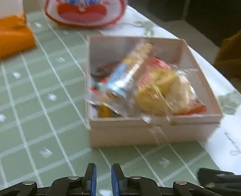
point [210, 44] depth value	80.8 in
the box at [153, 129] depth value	11.0 in
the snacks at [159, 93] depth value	10.1 in
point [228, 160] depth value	11.9 in
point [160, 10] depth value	86.3 in
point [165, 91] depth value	10.3 in
